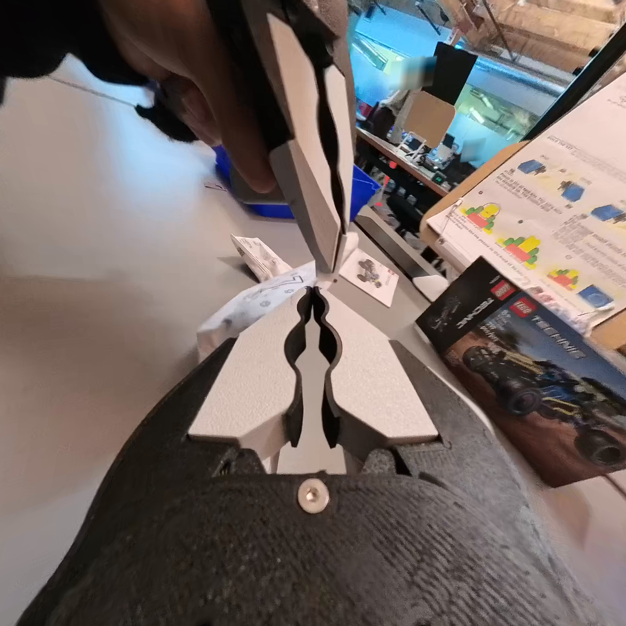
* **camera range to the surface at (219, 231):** 37 cm
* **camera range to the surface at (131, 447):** 6 cm
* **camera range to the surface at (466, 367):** 37 cm
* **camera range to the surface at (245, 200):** 15 cm
